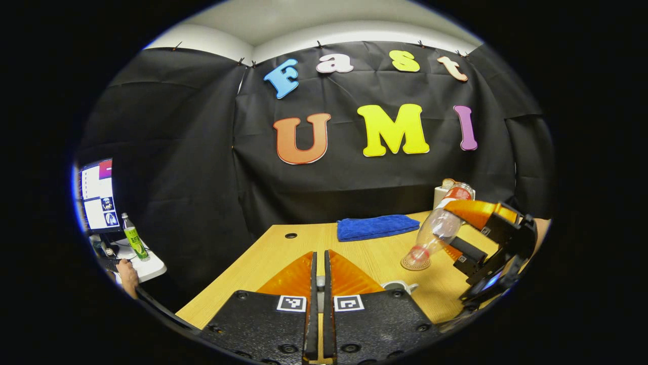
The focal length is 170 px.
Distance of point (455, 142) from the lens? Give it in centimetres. ~59.2 centimetres.
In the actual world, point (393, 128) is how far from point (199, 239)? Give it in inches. ~42.6 inches.
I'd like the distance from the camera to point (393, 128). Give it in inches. ~26.2 inches.
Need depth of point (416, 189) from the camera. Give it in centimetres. ~66.5 centimetres.
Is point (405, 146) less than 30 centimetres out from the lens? Nope.
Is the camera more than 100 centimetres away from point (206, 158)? Nope.
